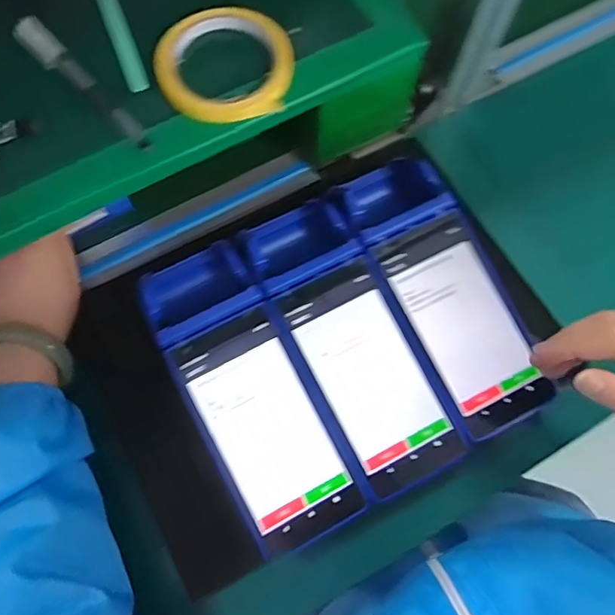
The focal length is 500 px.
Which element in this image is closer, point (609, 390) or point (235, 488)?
point (609, 390)

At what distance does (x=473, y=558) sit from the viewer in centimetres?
31.6

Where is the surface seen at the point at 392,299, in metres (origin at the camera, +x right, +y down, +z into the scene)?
(0.063, -0.005, 0.375)

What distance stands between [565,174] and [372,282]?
84.0cm

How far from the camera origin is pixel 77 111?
1.132 feet

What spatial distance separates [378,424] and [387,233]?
14.1cm

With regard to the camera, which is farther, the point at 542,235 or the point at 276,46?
the point at 542,235

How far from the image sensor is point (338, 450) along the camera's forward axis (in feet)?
1.14

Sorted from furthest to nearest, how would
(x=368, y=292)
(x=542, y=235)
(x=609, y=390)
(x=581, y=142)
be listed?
(x=542, y=235)
(x=581, y=142)
(x=368, y=292)
(x=609, y=390)

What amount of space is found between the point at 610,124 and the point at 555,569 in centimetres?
86.6

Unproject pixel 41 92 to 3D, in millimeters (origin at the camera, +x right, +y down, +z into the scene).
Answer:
(-187, -151, 353)

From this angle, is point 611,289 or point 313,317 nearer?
point 313,317

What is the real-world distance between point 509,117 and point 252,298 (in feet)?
2.97

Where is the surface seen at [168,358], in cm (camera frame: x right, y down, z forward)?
(-9.7, 3.6, 35.0)

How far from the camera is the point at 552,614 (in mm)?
262

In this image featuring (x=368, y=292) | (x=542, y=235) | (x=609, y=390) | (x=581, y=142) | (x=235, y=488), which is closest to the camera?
(x=609, y=390)

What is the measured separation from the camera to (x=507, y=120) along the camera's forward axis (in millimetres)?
1053

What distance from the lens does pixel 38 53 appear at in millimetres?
362

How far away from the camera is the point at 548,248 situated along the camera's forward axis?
1.12m

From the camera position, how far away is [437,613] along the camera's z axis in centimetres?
29.3

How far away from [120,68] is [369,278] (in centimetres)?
23.8

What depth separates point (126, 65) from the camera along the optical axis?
0.37 meters

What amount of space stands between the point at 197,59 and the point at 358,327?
0.37 meters
